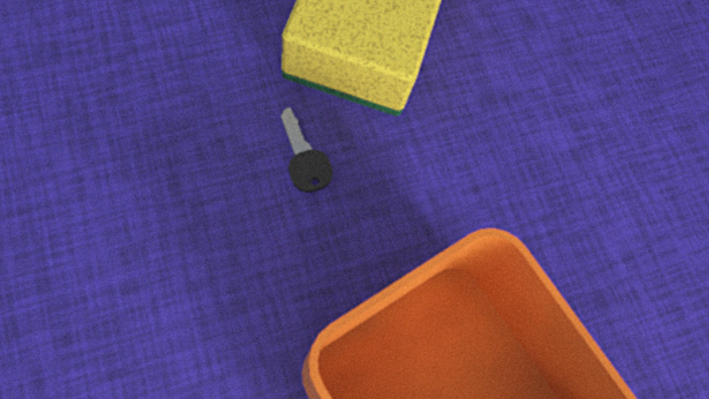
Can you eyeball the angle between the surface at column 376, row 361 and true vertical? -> 90°
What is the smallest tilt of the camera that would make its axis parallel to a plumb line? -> 19°
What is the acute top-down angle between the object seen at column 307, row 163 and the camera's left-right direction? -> 69°
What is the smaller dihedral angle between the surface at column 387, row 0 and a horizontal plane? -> 0°
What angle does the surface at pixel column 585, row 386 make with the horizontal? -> 90°
